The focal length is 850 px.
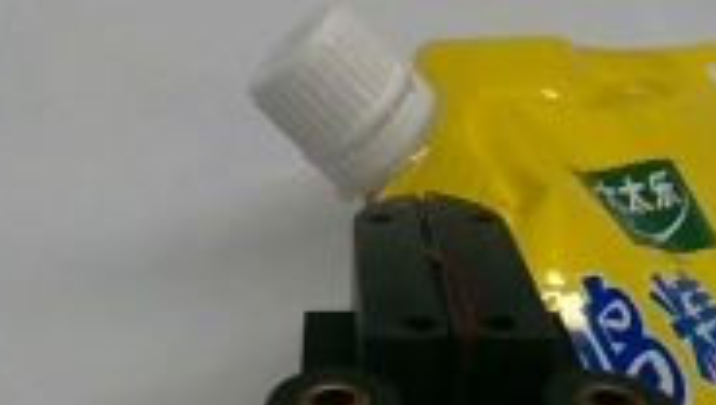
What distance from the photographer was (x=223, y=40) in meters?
0.23

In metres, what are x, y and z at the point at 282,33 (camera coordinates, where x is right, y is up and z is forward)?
(-0.021, 0.047, 0.238)

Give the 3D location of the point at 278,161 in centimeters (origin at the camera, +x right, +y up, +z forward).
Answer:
(-1.9, 1.0, 20.3)

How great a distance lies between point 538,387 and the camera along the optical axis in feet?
0.26

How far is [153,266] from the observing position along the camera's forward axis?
6.99 inches

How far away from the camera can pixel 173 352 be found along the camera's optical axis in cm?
16.4

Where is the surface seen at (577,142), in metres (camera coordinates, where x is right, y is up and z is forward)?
(0.039, 0.011, 0.151)

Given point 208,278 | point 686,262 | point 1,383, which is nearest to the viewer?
point 686,262

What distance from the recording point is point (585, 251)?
124 mm

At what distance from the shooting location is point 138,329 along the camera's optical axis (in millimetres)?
167

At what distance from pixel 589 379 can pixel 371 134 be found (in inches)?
1.67

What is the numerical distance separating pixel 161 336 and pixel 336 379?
100 mm

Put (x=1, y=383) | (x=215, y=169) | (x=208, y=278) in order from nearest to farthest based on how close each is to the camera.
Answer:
(x=1, y=383)
(x=208, y=278)
(x=215, y=169)

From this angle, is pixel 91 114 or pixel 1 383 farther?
pixel 91 114

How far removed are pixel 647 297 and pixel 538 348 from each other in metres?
0.05

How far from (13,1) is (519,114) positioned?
0.516 ft

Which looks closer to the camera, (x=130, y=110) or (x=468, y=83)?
(x=468, y=83)

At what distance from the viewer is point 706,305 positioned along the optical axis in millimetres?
127

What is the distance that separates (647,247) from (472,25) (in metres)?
0.13

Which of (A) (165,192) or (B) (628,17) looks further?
(B) (628,17)

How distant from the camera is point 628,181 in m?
0.15

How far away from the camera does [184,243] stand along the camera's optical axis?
183 mm

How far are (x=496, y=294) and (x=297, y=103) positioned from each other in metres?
0.04
